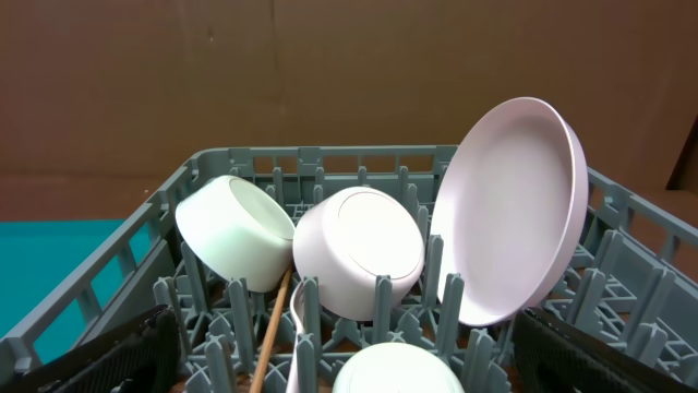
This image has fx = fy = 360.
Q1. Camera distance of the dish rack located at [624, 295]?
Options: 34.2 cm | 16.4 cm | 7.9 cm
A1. 34.2 cm

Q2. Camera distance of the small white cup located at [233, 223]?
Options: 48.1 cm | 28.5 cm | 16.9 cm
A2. 28.5 cm

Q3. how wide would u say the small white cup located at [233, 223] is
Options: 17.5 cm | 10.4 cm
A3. 10.4 cm

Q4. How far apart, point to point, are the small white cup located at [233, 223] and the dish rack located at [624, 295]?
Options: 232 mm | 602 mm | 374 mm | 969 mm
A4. 374 mm

